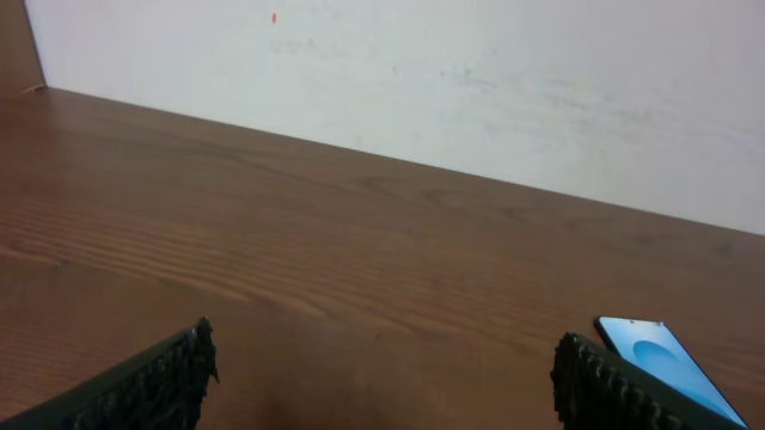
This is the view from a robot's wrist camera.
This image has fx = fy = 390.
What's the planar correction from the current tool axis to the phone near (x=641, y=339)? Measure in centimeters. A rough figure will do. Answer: right 24 cm, down 19 cm
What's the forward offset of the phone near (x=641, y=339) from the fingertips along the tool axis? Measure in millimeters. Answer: 200 mm
